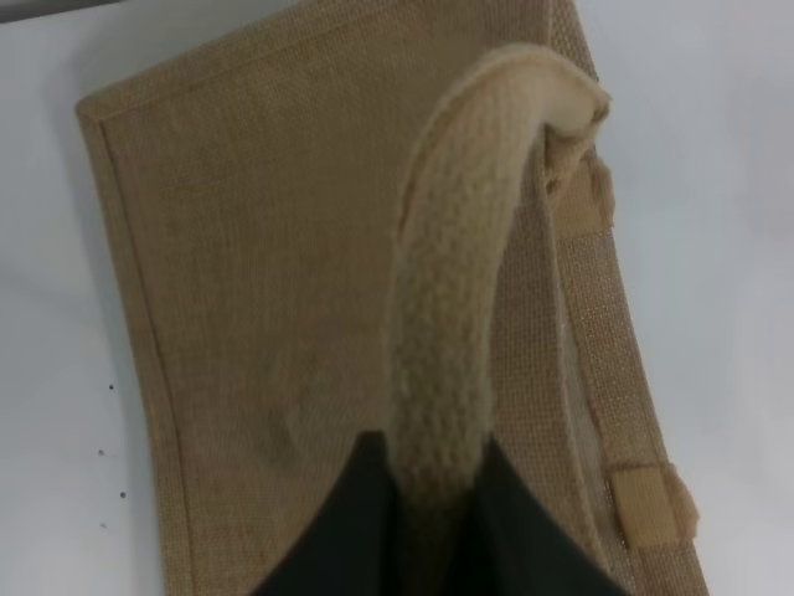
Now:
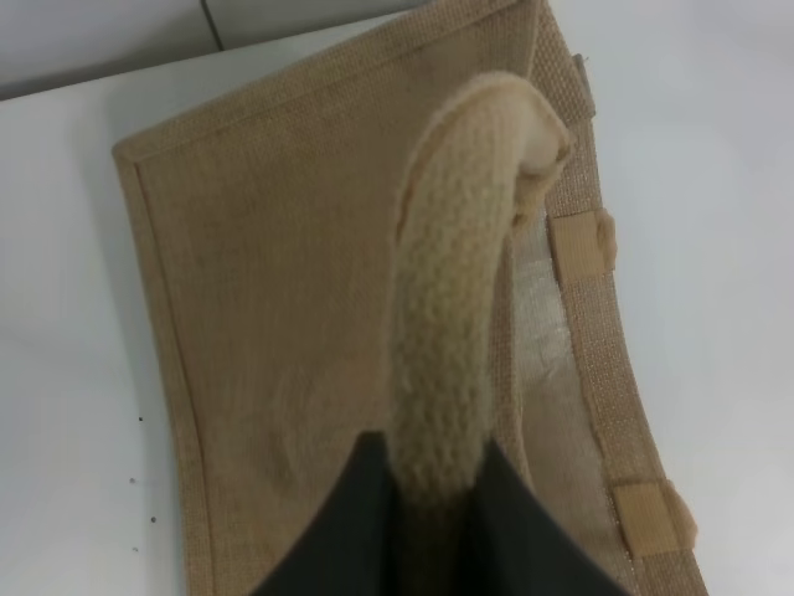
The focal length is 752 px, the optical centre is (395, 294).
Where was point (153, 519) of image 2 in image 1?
[122, 494]
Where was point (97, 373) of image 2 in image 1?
[66, 341]
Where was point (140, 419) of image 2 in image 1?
[111, 387]
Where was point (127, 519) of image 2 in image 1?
[97, 497]
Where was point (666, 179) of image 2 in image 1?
[698, 157]
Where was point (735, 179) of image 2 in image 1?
[774, 160]
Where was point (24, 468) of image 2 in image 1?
out of view
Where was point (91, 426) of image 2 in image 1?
[59, 397]
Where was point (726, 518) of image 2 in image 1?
[739, 531]
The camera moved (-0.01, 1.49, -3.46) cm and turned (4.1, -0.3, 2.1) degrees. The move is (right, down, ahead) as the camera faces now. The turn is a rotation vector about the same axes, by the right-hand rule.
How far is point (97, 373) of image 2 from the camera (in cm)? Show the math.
Match in image 1: (66, 341)
Lens distortion: small
With the camera's turn undone = (66, 341) rotated by (-4.1, 0.3, -2.1) degrees = (71, 407)
Disparity in y = 407 - 373 = 34 px
Pixels from centre = 407 - 294 = 113 px
Depth = (focal length · move down - pixels from centre · move ahead) / disparity = (752 · 1.49 - 113 · (-3.46)) / 34 = (1120.48 - (-390.98)) / 34 = 1511.46 / 34 = 44.5 cm
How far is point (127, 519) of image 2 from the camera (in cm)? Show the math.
Match in image 1: (97, 497)
Lens distortion: small
With the camera's turn undone = (97, 497) rotated by (-4.1, 0.3, -2.1) degrees = (104, 567)
Disparity in y = 567 - 519 = 48 px
Pixels from centre = 567 - 294 = 273 px
Depth = (focal length · move down - pixels from centre · move ahead) / disparity = (752 · 1.49 - 273 · (-3.46)) / 48 = (1120.48 - (-944.58)) / 48 = 2065.06 / 48 = 43.0 cm
